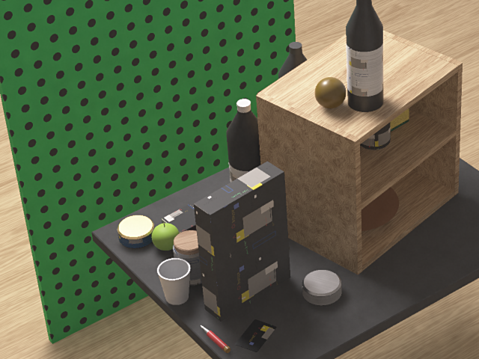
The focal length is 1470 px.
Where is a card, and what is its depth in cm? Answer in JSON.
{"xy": [255, 335], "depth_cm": 310.2}
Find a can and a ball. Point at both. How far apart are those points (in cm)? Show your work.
Can: pixel (322, 287), depth: about 315.6 cm
Ball: pixel (330, 93), depth: about 306.7 cm
Gap in the image plane: about 41.2 cm
Depth gap = 315.6 - 306.7 = 8.9 cm
Total distance = sqrt(gap in the image plane^2 + depth gap^2) = sqrt(41.2^2 + 8.9^2) = 42.2 cm
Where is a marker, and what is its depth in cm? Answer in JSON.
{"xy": [216, 340], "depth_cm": 308.1}
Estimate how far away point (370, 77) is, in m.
3.042
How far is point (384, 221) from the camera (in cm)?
332.5
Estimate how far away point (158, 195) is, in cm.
398.2
